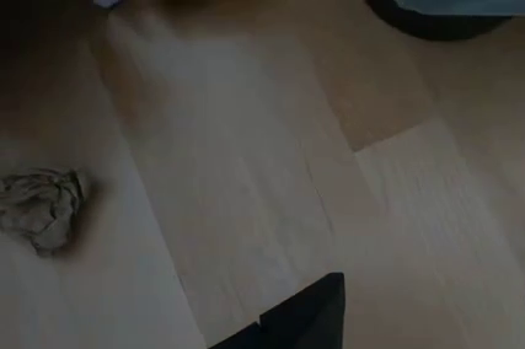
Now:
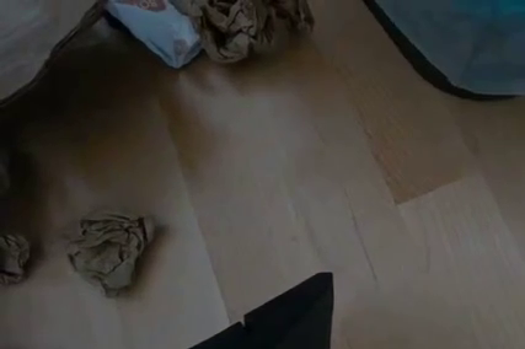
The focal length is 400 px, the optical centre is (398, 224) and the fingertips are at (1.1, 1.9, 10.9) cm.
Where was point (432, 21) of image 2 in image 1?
out of view
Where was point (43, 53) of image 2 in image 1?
out of view
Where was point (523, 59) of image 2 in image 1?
out of view
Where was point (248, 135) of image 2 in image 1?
[192, 82]
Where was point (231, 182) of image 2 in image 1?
[174, 133]
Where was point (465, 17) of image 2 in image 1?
out of view
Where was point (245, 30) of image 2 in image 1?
out of view
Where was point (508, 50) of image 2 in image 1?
out of view
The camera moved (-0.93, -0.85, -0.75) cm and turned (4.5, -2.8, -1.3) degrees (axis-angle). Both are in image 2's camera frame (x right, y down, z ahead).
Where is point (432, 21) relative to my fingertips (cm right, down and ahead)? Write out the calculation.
Match in image 1: out of view, so can't triangulate
Estimated depth: about 11.4 cm
Right of the camera = (x - centre x) * depth / focal length = (432 - 398) * 11.4 / 400 = 1.0 cm
Down from the camera = (y - centre y) * depth / focal length = (21 - 224) * 11.4 / 400 = -5.8 cm
From the fingertips = (right, down, depth) - fingertips = (1.0, -5.8, 11.4) - (1.1, 1.9, 10.9) = (-0.1, -7.7, 0.5) cm
Between the fingers? no
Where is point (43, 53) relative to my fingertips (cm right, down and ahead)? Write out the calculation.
Match in image 1: out of view, so can't triangulate
Estimated depth: about 16.0 cm
Right of the camera: about -14.4 cm
Down from the camera: about -6.9 cm
From the fingertips = (right, down, depth) - fingertips = (-14.4, -6.9, 16.0) - (1.1, 1.9, 10.9) = (-15.5, -8.8, 5.1) cm
Between the fingers? no
